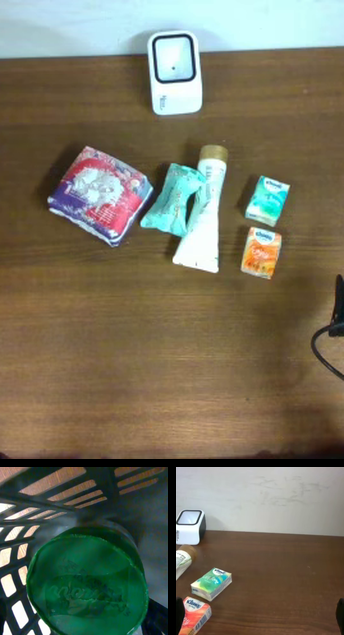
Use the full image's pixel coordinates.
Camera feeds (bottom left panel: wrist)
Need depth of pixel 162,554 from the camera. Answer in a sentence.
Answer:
The estimated depth of pixel 162,554 from the camera is 14.6 cm.
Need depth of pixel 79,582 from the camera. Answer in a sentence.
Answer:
The estimated depth of pixel 79,582 from the camera is 8.1 cm.
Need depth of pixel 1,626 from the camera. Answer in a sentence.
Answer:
The estimated depth of pixel 1,626 from the camera is 8.5 cm.
